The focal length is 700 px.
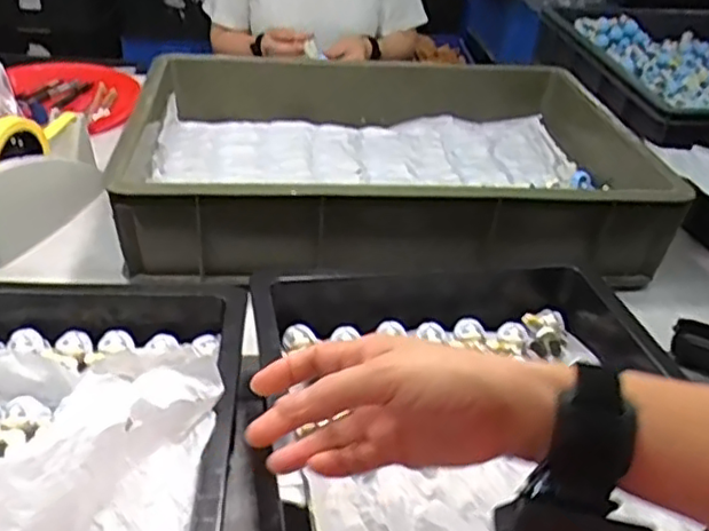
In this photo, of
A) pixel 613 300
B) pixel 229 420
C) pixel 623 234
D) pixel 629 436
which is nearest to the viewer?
pixel 629 436

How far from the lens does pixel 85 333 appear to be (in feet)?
1.798

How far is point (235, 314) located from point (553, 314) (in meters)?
0.275

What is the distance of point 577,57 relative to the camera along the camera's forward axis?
930mm

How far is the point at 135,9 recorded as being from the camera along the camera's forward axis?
1950mm

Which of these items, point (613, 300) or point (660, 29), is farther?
point (660, 29)

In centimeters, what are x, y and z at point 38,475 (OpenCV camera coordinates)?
(-16.5, 11.0, 36.3)

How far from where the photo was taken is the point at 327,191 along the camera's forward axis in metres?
0.639

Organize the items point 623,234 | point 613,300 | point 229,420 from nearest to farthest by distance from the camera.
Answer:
point 229,420 < point 613,300 < point 623,234

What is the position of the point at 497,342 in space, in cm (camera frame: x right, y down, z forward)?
(11.9, 6.4, 58.3)

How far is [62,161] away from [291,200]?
308mm

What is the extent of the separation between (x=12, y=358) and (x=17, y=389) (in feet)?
0.074

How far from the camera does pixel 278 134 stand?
0.911m

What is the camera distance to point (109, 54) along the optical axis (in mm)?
2025

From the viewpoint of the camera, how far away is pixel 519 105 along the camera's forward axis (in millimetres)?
875

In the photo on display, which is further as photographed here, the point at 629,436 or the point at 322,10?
the point at 322,10

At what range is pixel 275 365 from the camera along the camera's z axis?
1.306 ft

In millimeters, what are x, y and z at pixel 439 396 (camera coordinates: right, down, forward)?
(40, 62, 332)

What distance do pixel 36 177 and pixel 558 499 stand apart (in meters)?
0.633

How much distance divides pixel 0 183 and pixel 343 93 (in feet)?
1.452

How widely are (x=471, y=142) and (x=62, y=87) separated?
623 mm

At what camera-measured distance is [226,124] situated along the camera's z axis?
93.4 cm

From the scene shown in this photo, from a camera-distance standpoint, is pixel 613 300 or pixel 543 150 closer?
pixel 613 300
